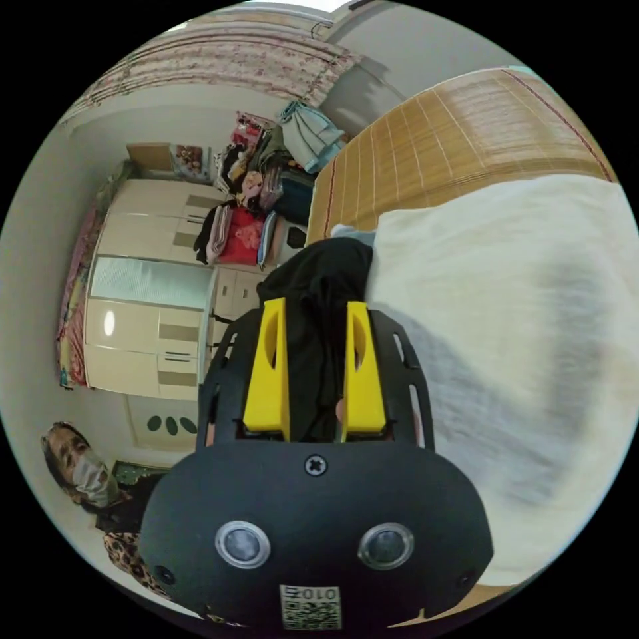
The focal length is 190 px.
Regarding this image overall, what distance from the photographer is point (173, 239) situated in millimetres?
1326

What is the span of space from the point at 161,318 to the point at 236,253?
3.174 ft

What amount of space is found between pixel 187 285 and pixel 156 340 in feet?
1.995

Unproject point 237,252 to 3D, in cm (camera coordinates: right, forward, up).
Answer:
(-65.7, 133.0, 57.7)

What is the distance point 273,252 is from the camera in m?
1.313

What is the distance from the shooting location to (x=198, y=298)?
1525mm

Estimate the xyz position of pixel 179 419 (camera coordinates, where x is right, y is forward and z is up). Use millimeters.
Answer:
(-2051, 2056, -1343)

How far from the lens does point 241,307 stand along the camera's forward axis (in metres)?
1.675

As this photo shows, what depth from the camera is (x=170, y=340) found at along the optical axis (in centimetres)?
143.5

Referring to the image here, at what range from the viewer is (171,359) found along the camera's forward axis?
4.754 feet

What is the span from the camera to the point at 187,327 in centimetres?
150.2

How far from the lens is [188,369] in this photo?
1.539 metres

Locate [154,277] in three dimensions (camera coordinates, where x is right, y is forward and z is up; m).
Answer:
(-1.555, 1.305, 0.455)

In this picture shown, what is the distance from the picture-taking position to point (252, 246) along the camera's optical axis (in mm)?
1323
